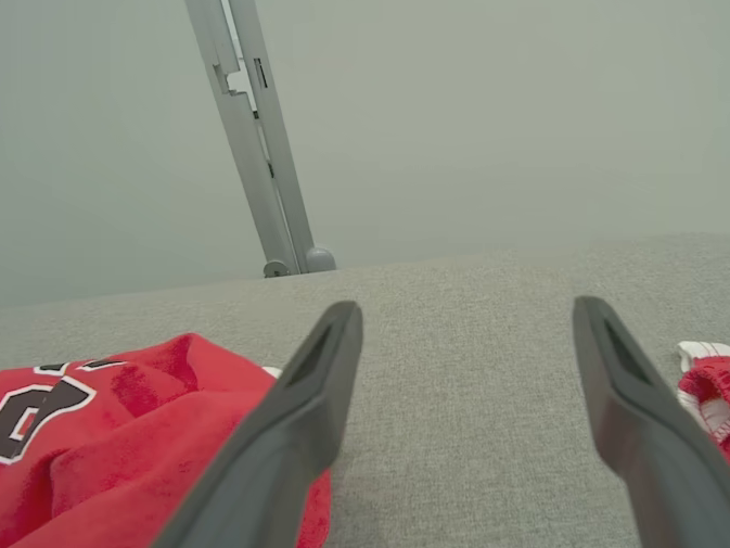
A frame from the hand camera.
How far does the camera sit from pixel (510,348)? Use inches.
12.2in
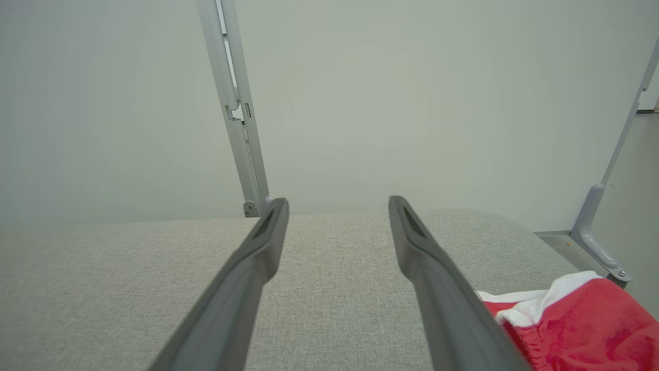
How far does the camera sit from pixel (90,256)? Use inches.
13.1in
